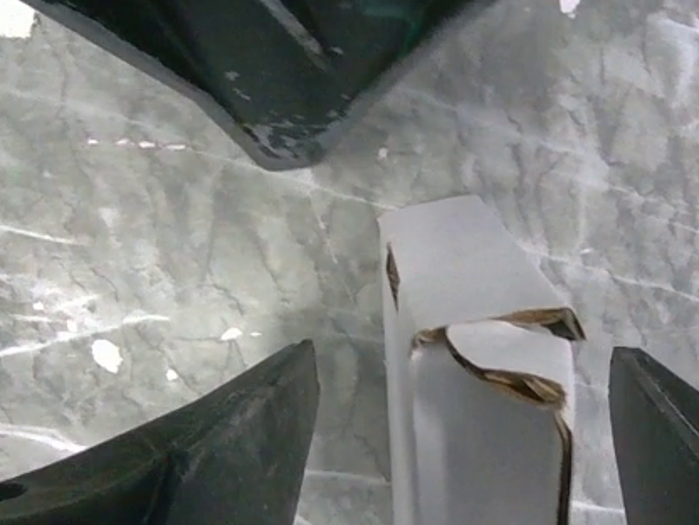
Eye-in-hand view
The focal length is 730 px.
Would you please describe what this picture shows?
A white cardboard box with torn edges lies on a scuffed grey marbled surface between two dark gripper fingers, with another dark object at the top of the view.

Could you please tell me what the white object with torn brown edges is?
It is a white cardboard box.

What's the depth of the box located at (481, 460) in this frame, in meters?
0.104

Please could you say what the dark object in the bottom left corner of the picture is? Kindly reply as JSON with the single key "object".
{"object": "gripper finger"}

